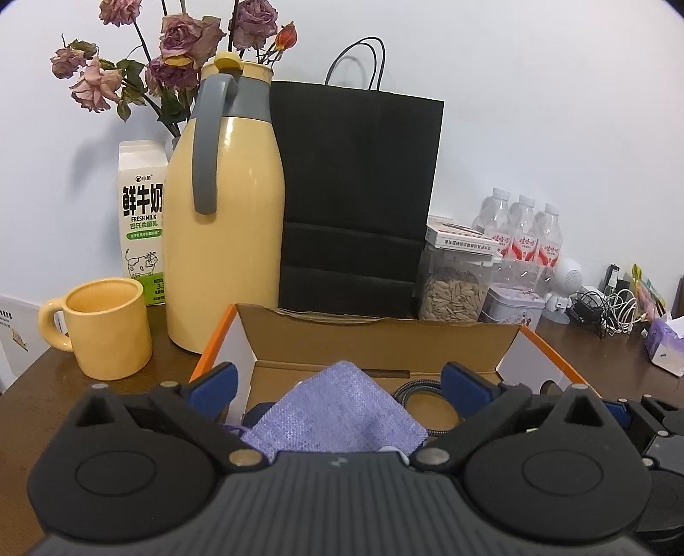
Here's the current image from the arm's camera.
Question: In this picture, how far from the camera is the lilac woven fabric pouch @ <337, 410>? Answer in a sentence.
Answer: The lilac woven fabric pouch @ <337, 410> appears at a camera distance of 222mm.

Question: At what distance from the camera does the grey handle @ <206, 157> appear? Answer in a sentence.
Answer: Relative to the camera, the grey handle @ <206, 157> sits at a depth of 226mm.

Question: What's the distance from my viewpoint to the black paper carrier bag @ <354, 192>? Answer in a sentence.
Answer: The camera is separated from the black paper carrier bag @ <354, 192> by 419mm.

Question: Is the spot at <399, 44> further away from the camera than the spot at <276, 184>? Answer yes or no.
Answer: yes

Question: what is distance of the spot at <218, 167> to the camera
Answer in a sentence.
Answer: The distance from the camera to the spot at <218, 167> is 262mm.

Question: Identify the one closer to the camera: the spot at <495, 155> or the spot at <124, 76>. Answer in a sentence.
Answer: Comparing the spot at <495, 155> and the spot at <124, 76>, the smaller distance from the camera belongs to the spot at <124, 76>.

